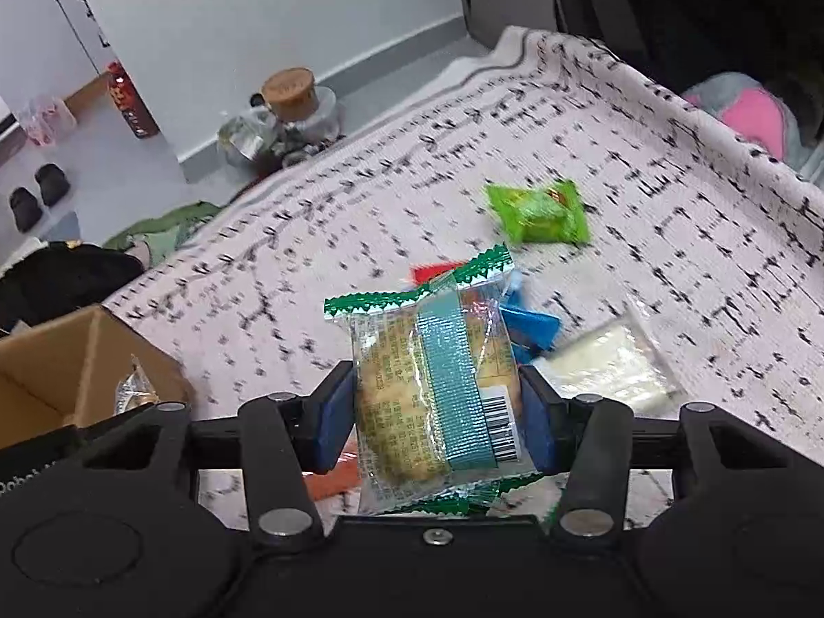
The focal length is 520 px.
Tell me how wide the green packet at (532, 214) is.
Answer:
0.032 m
